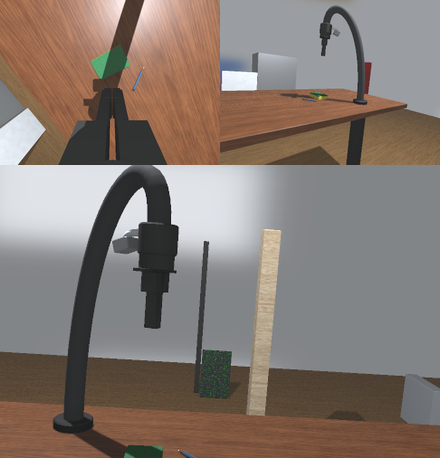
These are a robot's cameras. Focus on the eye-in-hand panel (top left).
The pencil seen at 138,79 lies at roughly 42.5 cm from the camera.
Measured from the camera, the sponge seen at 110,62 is 39.1 cm away.
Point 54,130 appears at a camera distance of 171.9 cm.
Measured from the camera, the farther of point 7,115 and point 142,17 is point 7,115.
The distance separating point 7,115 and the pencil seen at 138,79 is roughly 163.6 cm.
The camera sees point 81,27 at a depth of 38.5 cm.
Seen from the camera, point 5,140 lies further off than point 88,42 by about 83.2 cm.
